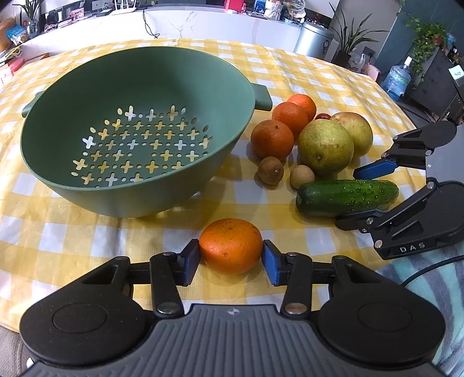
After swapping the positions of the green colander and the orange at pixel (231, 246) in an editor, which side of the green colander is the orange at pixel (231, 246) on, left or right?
Left

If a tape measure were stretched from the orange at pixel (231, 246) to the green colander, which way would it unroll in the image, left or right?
Left

